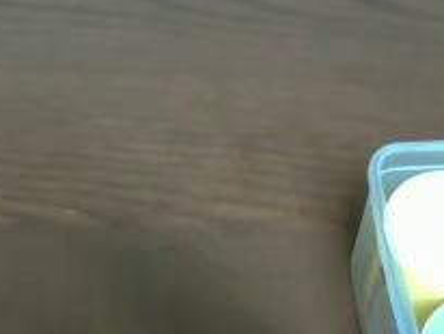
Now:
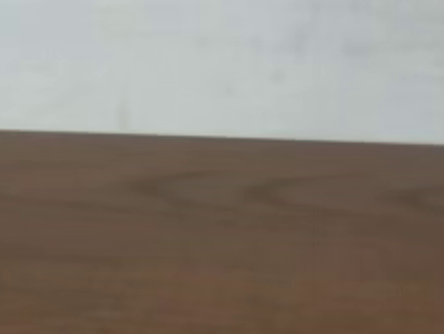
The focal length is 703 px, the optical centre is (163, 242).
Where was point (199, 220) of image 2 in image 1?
[179, 24]
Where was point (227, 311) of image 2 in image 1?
[200, 116]
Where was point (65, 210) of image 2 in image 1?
[64, 15]
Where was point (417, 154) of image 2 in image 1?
out of view
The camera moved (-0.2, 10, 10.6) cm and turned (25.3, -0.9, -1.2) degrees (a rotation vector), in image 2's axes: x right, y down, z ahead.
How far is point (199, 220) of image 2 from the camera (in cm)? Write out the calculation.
Match in image 1: (179, 24)
Lens distortion: small
Corrected for the turn = (179, 24) rotated by (-25.3, 0.9, 1.2) degrees = (191, 342)
Disparity in y = 342 − 220 = 122 px
Pixels from centre = 342 − 242 = 100 px
Depth = (focal length × move down − pixels from centre × move ahead) ÷ disparity = (703 × 10 − 100 × 10.6) ÷ 122 = (7030 − 1060) ÷ 122 = 5970 ÷ 122 = 48.9 cm
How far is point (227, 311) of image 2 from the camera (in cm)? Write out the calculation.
Match in image 1: (200, 116)
Lens distortion: small
Corrected for the turn = (200, 116) rotated by (-25.3, 0.9, 1.2) degrees = (211, 433)
Disparity in y = 433 − 311 = 122 px
Pixels from centre = 433 − 242 = 191 px
Depth = (focal length × move down − pixels from centre × move ahead) ÷ disparity = (703 × 10 − 191 × 10.6) ÷ 122 = (7030 − 2024.6) ÷ 122 = 5005.4 ÷ 122 = 41.0 cm
